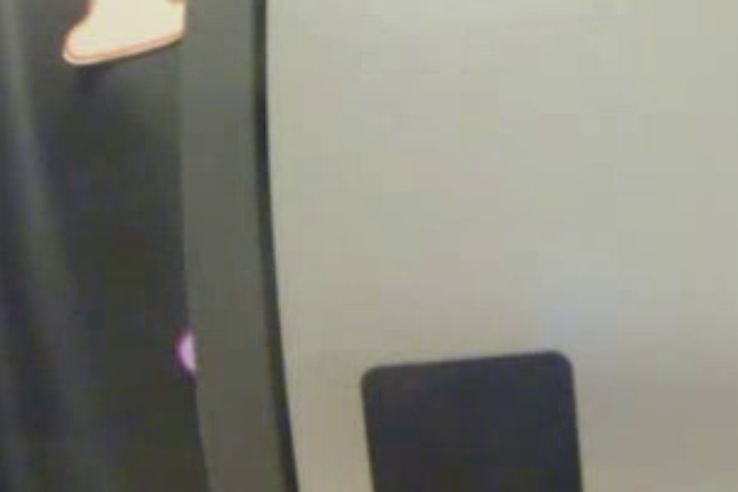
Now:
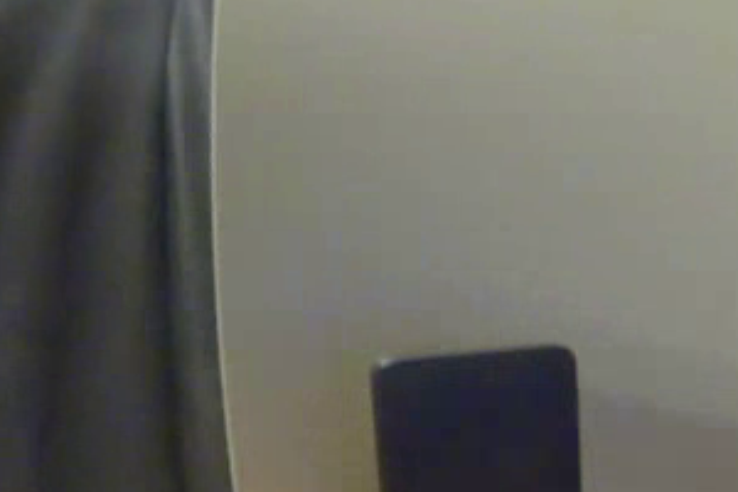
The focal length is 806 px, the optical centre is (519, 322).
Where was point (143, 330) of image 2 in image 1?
out of view
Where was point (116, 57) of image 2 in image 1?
out of view
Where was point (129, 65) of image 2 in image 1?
out of view
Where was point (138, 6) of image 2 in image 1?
out of view
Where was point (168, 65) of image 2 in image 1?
out of view
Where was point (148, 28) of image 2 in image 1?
out of view
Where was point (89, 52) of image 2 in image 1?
out of view
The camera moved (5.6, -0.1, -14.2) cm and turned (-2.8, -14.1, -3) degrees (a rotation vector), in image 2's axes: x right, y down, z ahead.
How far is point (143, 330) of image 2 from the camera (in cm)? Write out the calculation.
In image 1: out of view, so can't triangulate
Depth by eye ≈ 95.1 cm
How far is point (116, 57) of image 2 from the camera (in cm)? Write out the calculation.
In image 1: out of view, so can't triangulate
Depth by eye ≈ 90.4 cm
